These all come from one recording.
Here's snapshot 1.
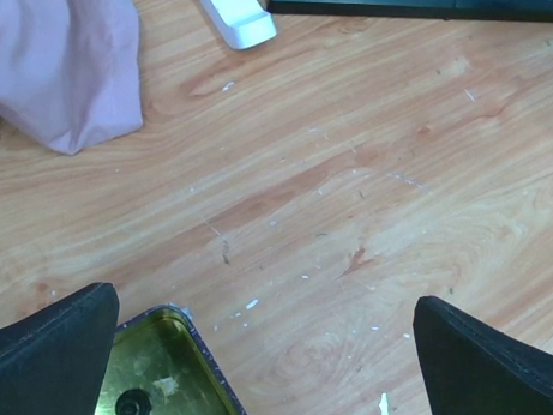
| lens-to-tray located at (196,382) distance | 29 cm |
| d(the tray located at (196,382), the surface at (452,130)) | 25 cm |
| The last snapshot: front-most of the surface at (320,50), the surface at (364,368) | the surface at (364,368) |
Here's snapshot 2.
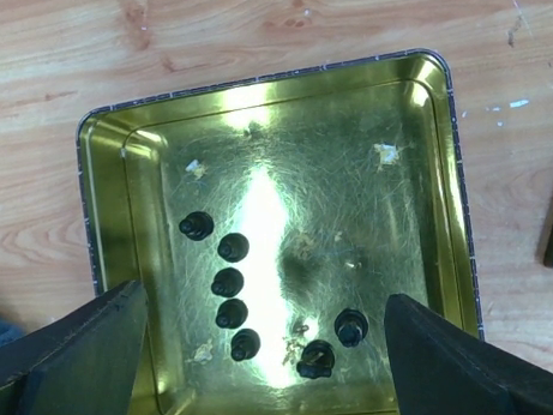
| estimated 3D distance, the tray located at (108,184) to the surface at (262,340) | 12 cm |
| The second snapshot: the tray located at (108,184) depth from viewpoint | 27 cm |
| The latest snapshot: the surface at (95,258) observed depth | 24 cm |
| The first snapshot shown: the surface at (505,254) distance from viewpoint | 36 cm |
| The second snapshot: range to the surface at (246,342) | 27 cm |
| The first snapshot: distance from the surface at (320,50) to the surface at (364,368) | 23 cm |
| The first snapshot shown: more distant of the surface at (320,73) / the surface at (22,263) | the surface at (320,73) |
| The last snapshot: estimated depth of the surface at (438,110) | 24 cm |
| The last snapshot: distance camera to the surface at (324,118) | 27 cm |
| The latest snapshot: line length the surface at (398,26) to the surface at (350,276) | 13 cm |
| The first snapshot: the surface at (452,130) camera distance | 38 cm |
